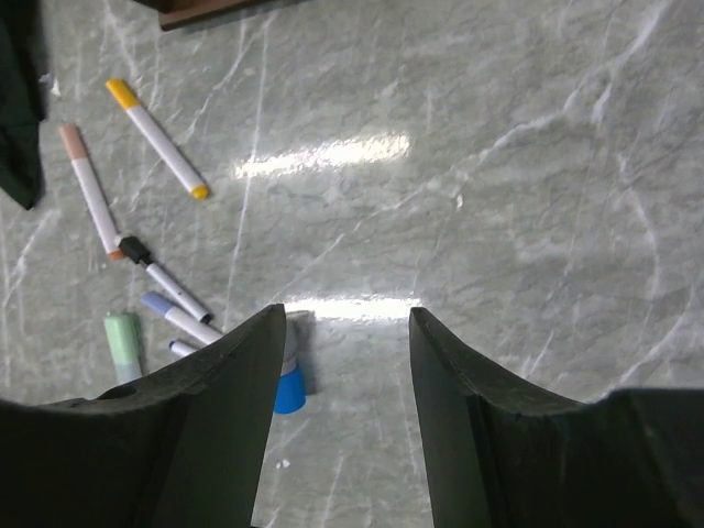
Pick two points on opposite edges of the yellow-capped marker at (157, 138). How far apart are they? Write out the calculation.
Real size ≈ 12.4 cm
Edge pixels: (111, 79), (204, 197)
Apparent size = √((204 - 111)² + (197 - 79)²) = 150 px
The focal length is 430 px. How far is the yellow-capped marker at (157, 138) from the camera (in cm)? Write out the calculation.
Depth = focal length · real size / apparent size = 430 · 12.4 / 150 = 35.5 cm
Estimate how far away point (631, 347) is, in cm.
25.5
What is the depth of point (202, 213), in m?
0.348
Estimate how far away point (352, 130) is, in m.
0.289
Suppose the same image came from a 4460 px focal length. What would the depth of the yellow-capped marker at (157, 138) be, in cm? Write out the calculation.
Depth = focal length · real size / apparent size = 4460 · 12.4 / 150 = 368.7 cm
